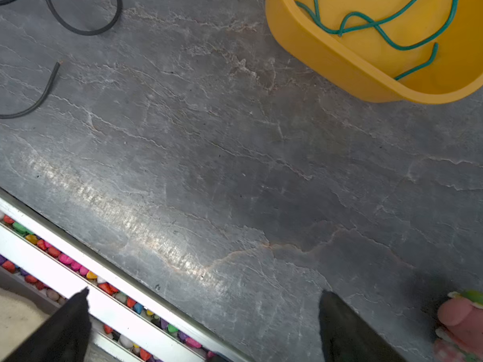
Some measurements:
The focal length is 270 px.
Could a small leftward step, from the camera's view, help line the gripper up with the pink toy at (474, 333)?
no
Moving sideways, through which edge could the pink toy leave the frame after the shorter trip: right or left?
right
